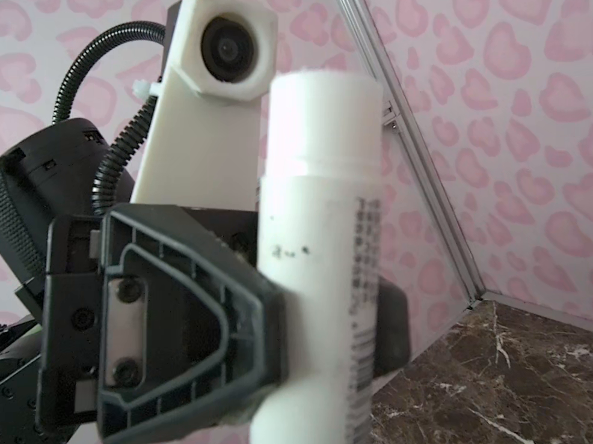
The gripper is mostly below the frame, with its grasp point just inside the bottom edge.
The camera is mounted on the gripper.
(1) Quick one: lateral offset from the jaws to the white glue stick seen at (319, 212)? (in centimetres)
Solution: 0.4 cm to the right
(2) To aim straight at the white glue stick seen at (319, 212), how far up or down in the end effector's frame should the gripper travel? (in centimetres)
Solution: 5.6 cm up
